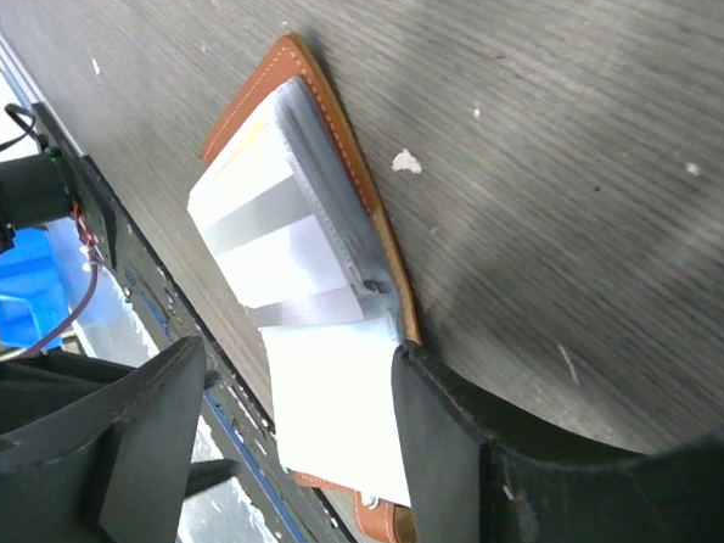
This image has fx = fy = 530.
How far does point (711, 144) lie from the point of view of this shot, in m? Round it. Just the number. 0.09
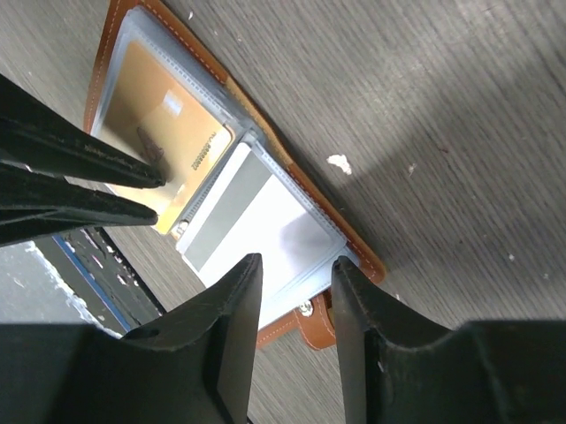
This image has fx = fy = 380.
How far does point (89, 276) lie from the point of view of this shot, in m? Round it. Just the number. 0.32
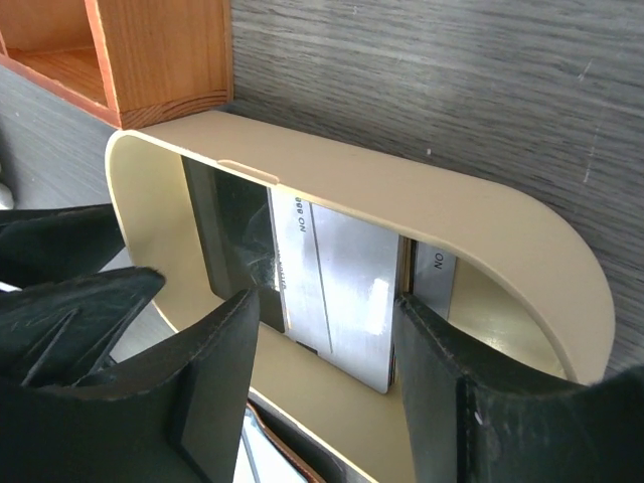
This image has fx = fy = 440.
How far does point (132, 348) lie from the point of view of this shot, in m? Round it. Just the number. 0.44
